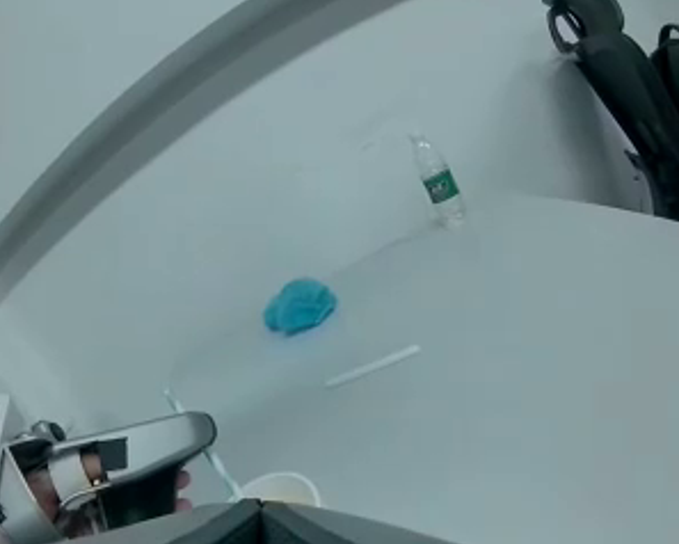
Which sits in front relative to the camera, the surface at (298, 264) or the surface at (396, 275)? That would be the surface at (396, 275).
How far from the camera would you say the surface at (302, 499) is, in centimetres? Its depth is about 17.8 cm.
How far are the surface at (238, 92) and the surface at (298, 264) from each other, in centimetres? approx 54.6 cm
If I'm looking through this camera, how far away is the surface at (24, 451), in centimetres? The surface at (24, 451) sits about 12.3 cm away.
